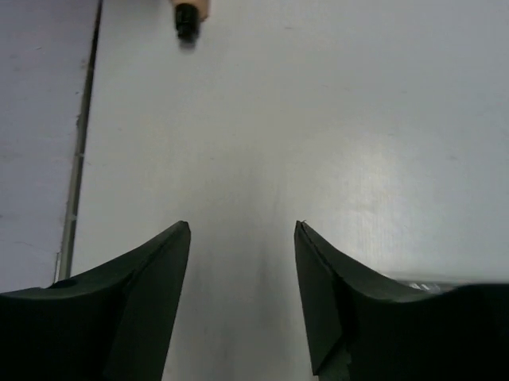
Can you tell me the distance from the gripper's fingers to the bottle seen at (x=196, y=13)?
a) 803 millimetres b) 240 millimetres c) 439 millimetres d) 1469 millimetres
b
